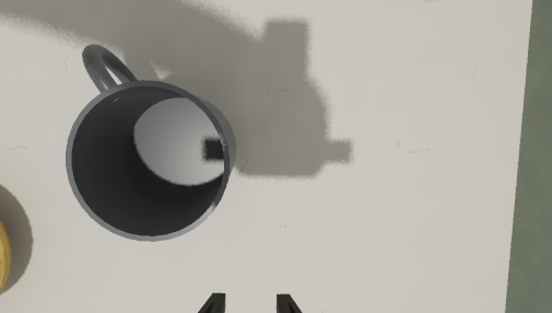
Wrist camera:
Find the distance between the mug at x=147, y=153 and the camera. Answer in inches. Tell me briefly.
The mug at x=147, y=153 is at a depth of 11.5 in.
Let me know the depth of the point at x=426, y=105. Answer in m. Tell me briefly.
From where the picture was taken, the point at x=426, y=105 is about 0.309 m away.
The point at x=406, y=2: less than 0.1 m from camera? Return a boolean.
false
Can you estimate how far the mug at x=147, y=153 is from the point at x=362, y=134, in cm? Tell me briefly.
Straight-line distance, the point at x=362, y=134 to the mug at x=147, y=153: 17.0 cm.
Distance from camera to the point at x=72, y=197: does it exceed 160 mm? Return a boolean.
true
